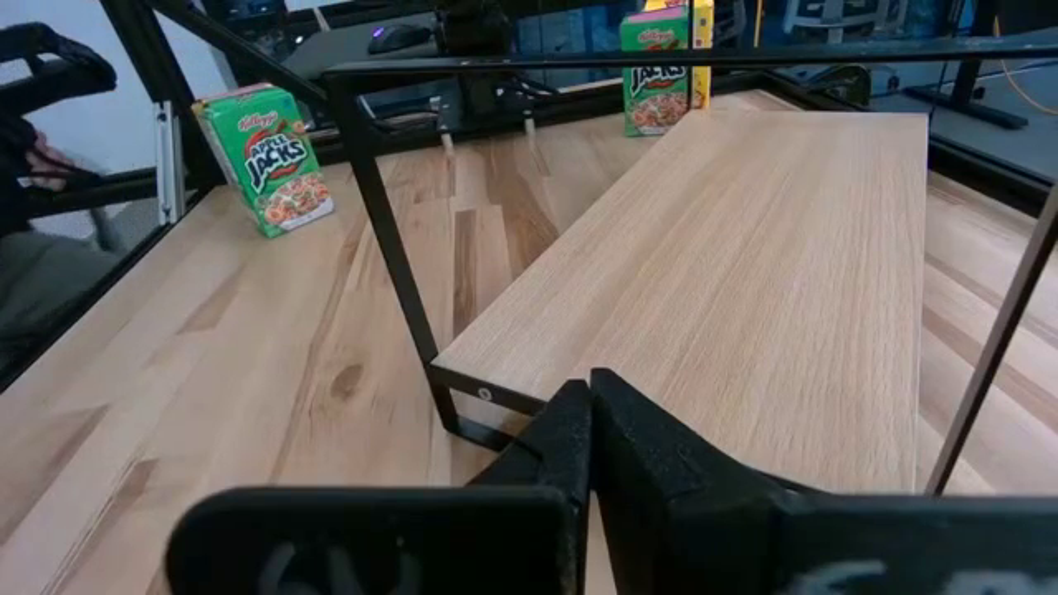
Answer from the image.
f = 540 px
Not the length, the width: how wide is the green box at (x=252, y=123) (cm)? About 8.3 centimeters.
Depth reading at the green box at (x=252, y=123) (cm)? It's roughly 48.5 centimeters from the lens.
